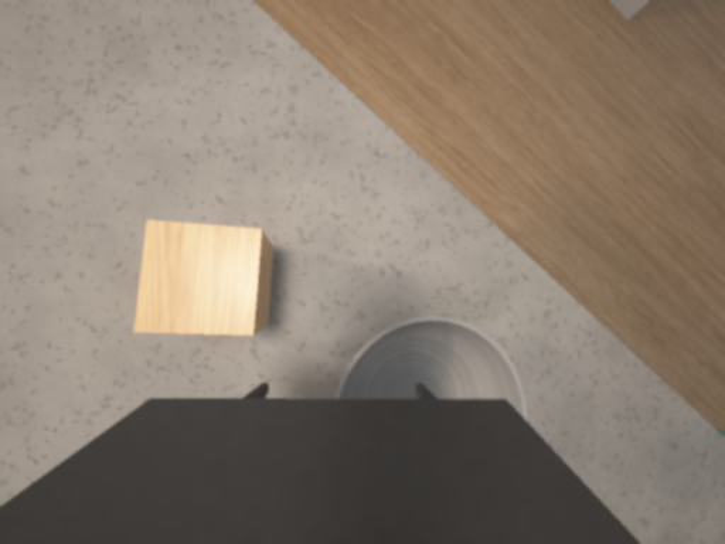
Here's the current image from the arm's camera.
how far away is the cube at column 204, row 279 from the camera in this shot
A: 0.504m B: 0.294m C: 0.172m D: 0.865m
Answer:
C: 0.172m
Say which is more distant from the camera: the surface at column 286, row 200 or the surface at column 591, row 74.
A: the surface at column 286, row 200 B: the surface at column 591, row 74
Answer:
B: the surface at column 591, row 74
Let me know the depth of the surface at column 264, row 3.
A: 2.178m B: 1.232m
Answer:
B: 1.232m
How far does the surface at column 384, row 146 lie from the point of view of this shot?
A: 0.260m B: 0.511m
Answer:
A: 0.260m
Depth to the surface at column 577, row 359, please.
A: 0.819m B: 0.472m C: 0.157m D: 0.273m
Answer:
D: 0.273m
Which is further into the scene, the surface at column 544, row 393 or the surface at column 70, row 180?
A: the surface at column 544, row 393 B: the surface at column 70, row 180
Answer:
A: the surface at column 544, row 393
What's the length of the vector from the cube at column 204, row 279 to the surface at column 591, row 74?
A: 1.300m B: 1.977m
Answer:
B: 1.977m
